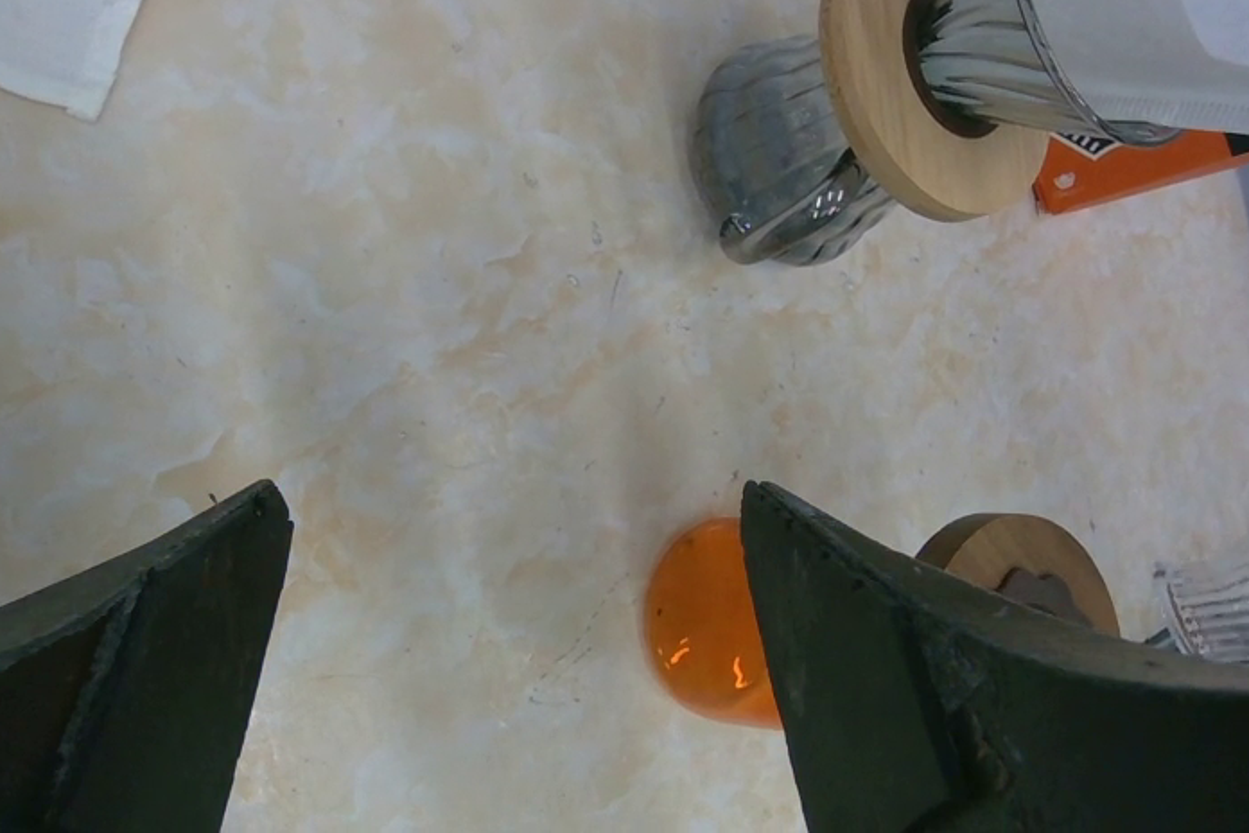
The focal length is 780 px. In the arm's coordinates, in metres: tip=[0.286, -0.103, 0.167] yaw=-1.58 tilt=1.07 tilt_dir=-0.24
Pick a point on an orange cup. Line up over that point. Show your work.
Orange cup: at (698, 607)
Going straight down, the gripper lands at: (355, 511)
Error right in the picture ≈ 0.145 m
Error up in the picture ≈ -0.040 m
Picture right, in the arm's axes = (cos(yaw), sin(yaw)) = (cos(-1.58), sin(-1.58)) = (-0.009, -1.000)
Picture up, in the arm's axes = (-sin(yaw), cos(yaw)) = (1.000, -0.009)
Move = error right × picture right + error up × picture up = 0.145 × (-0.009, -1.000) + (-0.040) × (1.000, -0.009) = (-0.041, -0.145) m
Goal = tip + move = (0.286, -0.103) + (-0.041, -0.145) = (0.245, -0.248) m
Length of the move = √((-0.041)² + (-0.145)²) = 0.151 m
Lined up before the move (within 0.02 m)? 0.151 ≥ 0.02, so no
